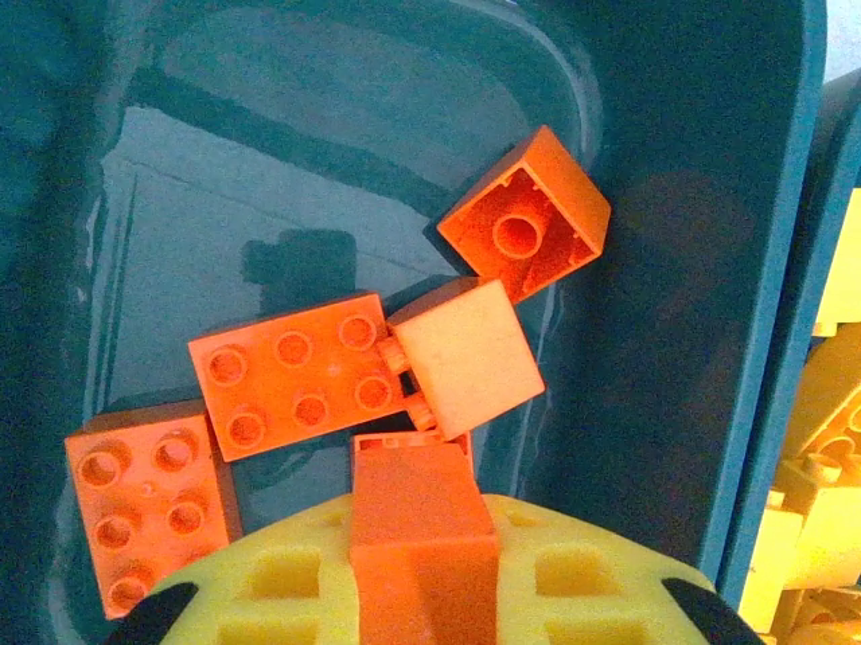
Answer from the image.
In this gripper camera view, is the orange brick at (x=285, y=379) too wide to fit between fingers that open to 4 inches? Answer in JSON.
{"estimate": false}

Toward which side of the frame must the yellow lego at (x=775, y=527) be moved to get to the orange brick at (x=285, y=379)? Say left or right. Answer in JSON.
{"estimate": "left"}

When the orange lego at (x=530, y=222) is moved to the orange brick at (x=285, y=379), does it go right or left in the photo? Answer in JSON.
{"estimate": "left"}

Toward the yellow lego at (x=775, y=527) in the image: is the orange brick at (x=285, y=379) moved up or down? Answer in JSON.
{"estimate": "down"}

